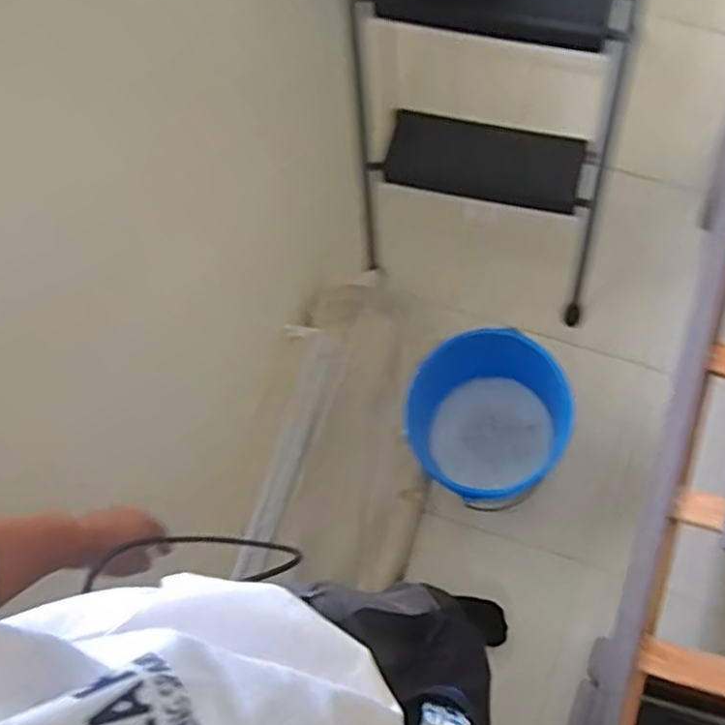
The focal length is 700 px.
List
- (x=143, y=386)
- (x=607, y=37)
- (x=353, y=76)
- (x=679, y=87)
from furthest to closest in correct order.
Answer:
1. (x=679, y=87)
2. (x=353, y=76)
3. (x=607, y=37)
4. (x=143, y=386)

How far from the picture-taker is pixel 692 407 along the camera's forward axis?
3.217 ft

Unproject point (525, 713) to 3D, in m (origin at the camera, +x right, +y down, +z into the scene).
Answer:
(0.279, 0.611, 1.129)

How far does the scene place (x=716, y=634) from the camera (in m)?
1.17

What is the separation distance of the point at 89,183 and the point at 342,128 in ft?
1.27

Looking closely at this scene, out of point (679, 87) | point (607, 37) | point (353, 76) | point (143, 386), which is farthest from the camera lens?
point (679, 87)

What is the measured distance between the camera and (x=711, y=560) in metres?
1.17

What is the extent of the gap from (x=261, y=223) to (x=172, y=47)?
0.33 meters

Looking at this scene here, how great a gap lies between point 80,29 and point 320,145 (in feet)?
1.32

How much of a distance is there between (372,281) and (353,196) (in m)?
0.16

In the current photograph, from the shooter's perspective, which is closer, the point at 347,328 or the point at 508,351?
the point at 508,351

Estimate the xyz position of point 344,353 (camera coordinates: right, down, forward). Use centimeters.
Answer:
(-2.3, -0.8, 129.4)

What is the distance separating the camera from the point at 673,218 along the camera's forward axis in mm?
1331

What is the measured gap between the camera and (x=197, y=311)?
1.30 m

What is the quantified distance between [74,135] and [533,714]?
1101mm

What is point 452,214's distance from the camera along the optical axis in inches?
57.81

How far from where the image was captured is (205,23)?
993mm

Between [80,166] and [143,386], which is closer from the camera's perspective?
[143,386]

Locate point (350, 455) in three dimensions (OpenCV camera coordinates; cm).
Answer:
(-1.4, 17.1, 127.3)

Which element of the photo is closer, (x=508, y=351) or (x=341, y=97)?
(x=508, y=351)

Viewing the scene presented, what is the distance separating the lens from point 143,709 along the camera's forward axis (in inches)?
9.36

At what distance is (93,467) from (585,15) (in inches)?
35.14

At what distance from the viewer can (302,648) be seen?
39.7cm
